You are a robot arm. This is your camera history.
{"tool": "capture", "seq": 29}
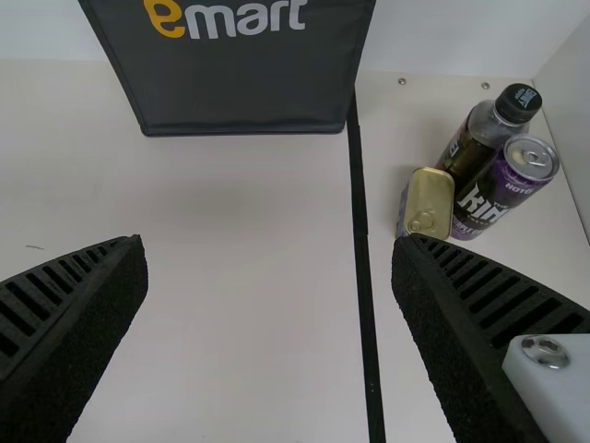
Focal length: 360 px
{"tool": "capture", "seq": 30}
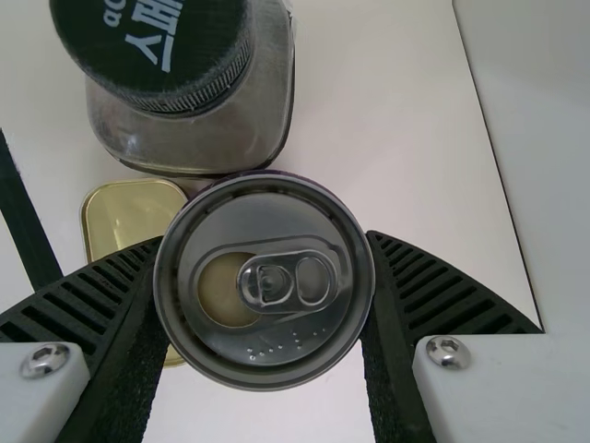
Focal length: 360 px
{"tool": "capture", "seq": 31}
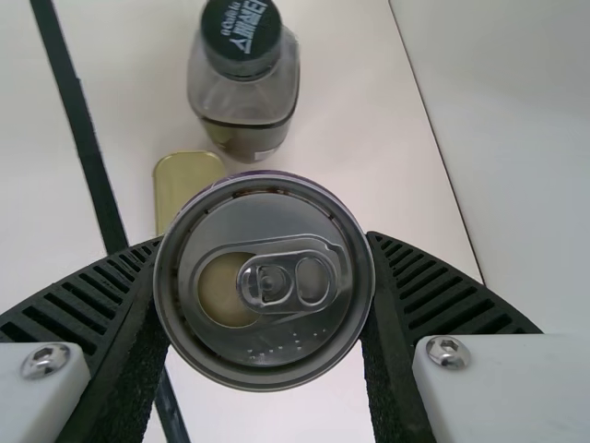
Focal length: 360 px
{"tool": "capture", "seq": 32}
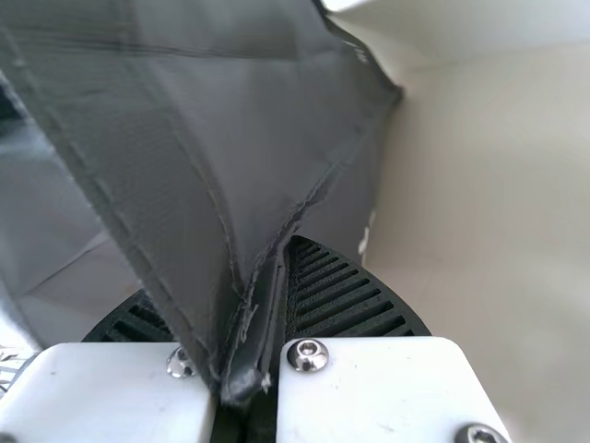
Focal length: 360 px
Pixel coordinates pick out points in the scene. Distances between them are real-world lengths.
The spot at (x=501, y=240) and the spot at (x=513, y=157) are 2.7 in apart.
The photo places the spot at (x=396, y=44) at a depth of 14.6 in.
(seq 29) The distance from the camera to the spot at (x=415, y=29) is 20.7 in.
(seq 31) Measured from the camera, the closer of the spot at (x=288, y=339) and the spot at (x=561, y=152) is the spot at (x=288, y=339).
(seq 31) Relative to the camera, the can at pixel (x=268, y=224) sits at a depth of 3.6 in.
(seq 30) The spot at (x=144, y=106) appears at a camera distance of 3.1 in.
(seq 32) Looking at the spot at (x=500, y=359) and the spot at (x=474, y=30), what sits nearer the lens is the spot at (x=500, y=359).
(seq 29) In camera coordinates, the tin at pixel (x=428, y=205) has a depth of 17.4 in.
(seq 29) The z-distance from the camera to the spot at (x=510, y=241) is 18.9 in.
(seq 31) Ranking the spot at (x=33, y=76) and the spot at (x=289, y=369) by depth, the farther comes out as the spot at (x=33, y=76).
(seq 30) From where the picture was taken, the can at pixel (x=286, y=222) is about 3.5 in away.
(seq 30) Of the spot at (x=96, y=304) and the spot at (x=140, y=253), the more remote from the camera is the spot at (x=140, y=253).
